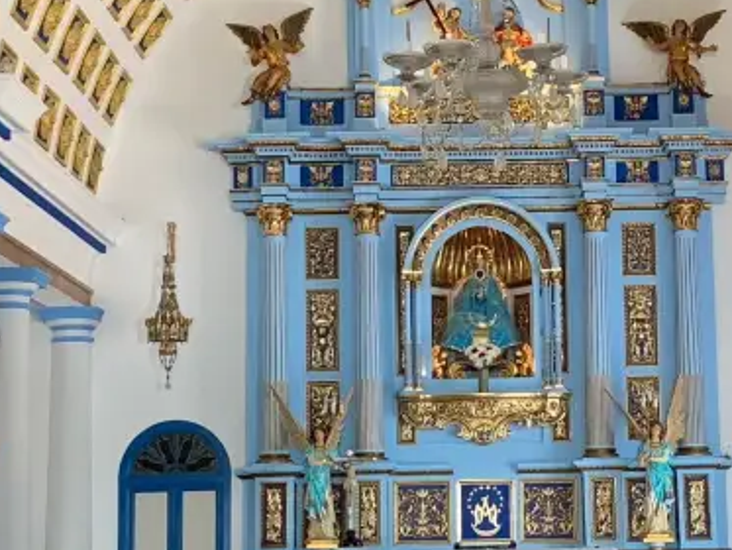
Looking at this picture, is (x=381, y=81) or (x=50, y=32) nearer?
(x=50, y=32)

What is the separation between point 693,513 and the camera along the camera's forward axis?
63.3 ft

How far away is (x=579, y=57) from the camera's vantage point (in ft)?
66.7

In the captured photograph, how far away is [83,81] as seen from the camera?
18.7 m

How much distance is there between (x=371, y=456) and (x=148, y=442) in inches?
92.4

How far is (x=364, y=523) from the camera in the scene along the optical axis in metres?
19.6

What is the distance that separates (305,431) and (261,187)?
2.58m

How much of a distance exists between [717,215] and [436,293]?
10.1 ft

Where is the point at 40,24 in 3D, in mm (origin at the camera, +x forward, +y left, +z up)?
(16816, 2787, 2148)

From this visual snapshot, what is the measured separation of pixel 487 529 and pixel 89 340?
4495mm

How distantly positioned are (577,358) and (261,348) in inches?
129

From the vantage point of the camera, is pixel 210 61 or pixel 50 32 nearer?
pixel 50 32

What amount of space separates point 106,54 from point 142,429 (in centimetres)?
386

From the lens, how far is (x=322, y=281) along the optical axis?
67.0 ft

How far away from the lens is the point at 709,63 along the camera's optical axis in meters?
20.4

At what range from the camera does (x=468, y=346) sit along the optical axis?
20.1m

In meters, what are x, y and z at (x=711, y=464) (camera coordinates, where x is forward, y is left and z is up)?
(19.32, -3.47, -1.90)

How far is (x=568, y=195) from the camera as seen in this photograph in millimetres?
20374

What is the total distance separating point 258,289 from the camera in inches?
800

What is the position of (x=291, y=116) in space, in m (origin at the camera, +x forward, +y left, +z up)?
(20.46, 0.78, 1.66)
